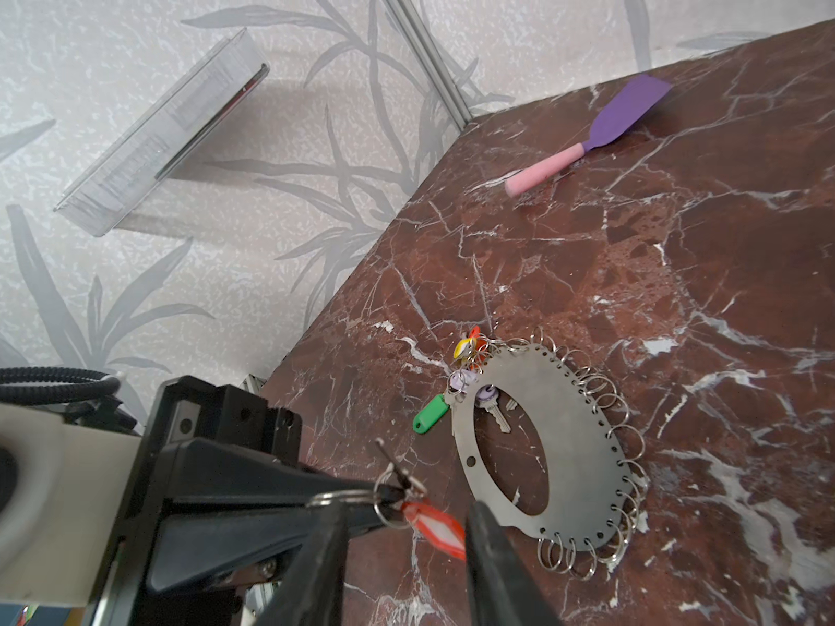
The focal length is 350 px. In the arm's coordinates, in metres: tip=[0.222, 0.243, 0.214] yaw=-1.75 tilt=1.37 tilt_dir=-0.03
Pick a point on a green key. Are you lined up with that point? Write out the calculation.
Green key: at (437, 407)
Where the gripper would land if lowered straight down: below the image
Error right in the image ≈ -0.097 m
Error up in the image ≈ 0.185 m
Image right, in the arm's axes = (cos(yaw), sin(yaw)) = (cos(-1.75), sin(-1.75)) = (-0.178, -0.984)
Image up, in the arm's axes = (-sin(yaw), cos(yaw)) = (0.984, -0.178)
Move = error right × image right + error up × image up = -0.097 × (-0.178, -0.984) + 0.185 × (0.984, -0.178) = (0.199, 0.063) m
New position = tip + move = (0.222, 0.243) + (0.199, 0.063) = (0.421, 0.306) m
Distance to move = √(0.199² + 0.063²) = 0.209 m
Lined up (within 0.02 m)? 0.209 ≥ 0.02, so no
